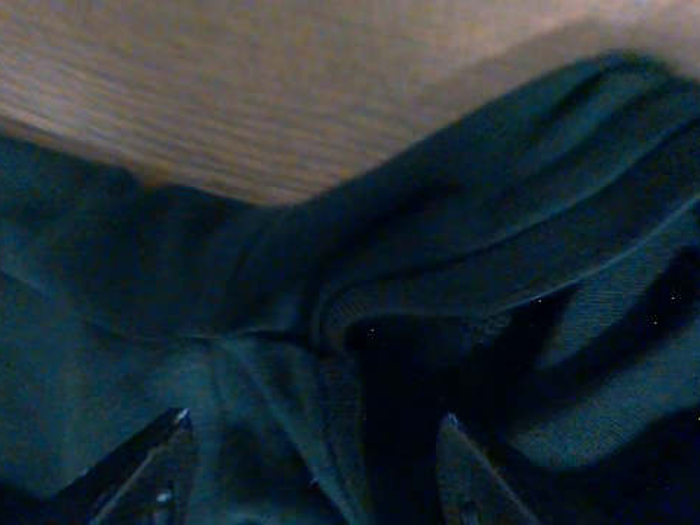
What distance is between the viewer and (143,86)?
13.2 cm

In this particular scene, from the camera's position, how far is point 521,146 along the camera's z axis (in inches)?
4.41

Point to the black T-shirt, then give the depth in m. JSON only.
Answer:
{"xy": [334, 292], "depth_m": 0.117}

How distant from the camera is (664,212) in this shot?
0.326 feet

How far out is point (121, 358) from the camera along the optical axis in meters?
0.136

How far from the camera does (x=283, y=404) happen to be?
122mm

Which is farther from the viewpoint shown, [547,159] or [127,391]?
[127,391]

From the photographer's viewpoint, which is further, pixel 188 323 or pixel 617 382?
pixel 188 323

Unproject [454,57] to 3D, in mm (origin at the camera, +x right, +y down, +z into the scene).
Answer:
(26, -52, 121)

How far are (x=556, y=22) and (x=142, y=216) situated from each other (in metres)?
0.118

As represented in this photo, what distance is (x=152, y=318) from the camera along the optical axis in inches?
5.11

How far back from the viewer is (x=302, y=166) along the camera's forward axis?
0.128m

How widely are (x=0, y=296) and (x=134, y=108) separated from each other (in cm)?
7.5

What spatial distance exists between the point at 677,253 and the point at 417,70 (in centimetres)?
7.4

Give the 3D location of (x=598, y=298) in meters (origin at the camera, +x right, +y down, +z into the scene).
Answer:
(0.056, 0.008, 0.110)

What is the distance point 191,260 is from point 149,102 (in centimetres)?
4.8

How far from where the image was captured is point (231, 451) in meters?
0.130
